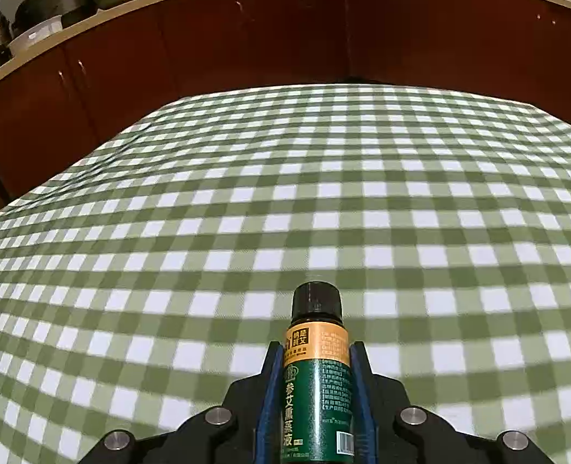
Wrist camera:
Which is the more faraway one, the small green bottle at column 316, row 403 or the green checked tablecloth at column 372, row 202?
A: the green checked tablecloth B: the small green bottle
A
Is the spot at pixel column 254, row 138 set back farther from the camera than the spot at pixel column 541, row 86?
A: Yes B: No
B
Report the depth value at the spot at pixel column 470, row 152.
A: 9 inches B: 4 inches C: 6 inches D: 3 inches
A
At what distance from the camera does the spot at pixel column 166, row 256 appear?
A: 16 inches B: 8 inches
B
Find the distance between the spot at pixel column 362, row 67 and the camera.
A: 69 inches B: 131 inches C: 36 inches
A
What distance separates the small green bottle at column 316, row 403 from the green checked tablecloth at column 372, row 202?
A: 5 inches B: 8 inches
A
In this picture, how far from the camera is the spot at pixel column 96, row 303?
A: 2 inches B: 14 inches C: 3 inches D: 7 inches
D
